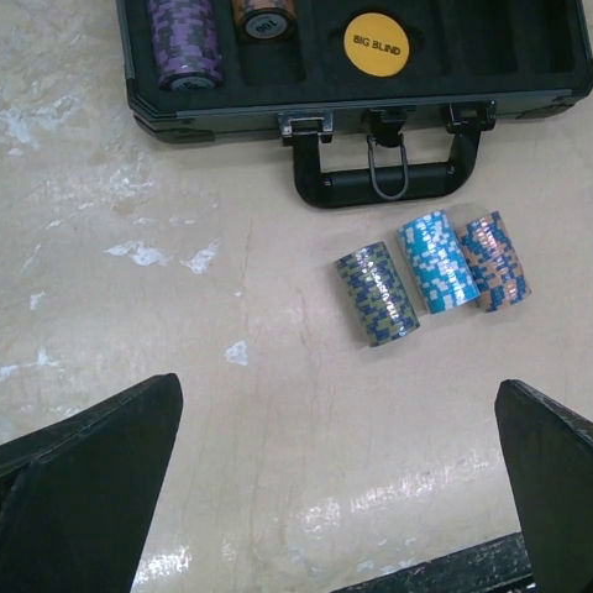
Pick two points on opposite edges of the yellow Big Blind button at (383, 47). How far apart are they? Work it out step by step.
Real size: about 4.8 cm
Edges: (347, 30), (408, 60)
Size in the image = sqrt((408 - 347)^2 + (60 - 30)^2) = 68 px
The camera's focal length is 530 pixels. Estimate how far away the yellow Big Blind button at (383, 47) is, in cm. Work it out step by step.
Distance from the camera = focal length * real size / size in the image = 530 * 4.8 / 68 = 37.4 cm
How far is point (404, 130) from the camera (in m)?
0.411
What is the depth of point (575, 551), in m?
0.094
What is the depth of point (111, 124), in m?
0.364
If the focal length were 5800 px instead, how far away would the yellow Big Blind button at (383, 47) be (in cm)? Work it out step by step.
Distance from the camera = focal length * real size / size in the image = 5800 * 4.8 / 68 = 409.4 cm
